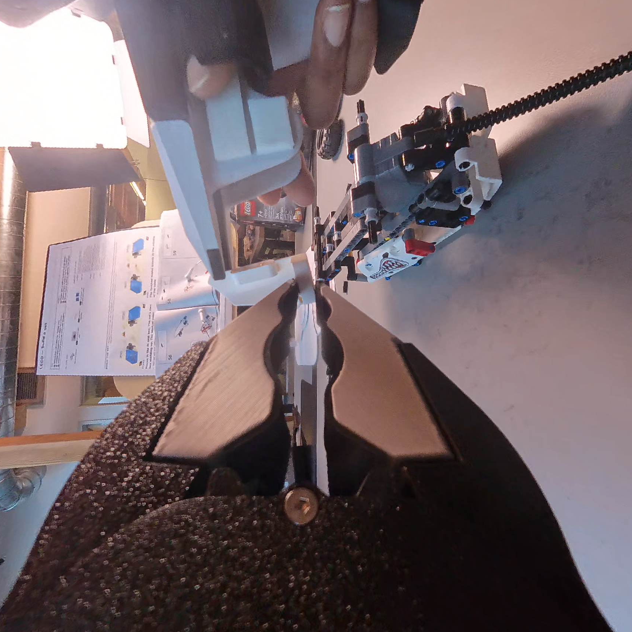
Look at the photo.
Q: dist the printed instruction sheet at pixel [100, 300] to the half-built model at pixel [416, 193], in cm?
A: about 62.6 cm
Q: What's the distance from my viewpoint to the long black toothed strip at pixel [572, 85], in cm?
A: about 13.1 cm
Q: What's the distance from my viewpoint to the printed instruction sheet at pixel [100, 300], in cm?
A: about 57.6 cm
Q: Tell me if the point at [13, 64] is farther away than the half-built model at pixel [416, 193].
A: yes
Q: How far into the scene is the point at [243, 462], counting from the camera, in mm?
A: about 66 mm
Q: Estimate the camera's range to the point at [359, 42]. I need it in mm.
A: about 126 mm
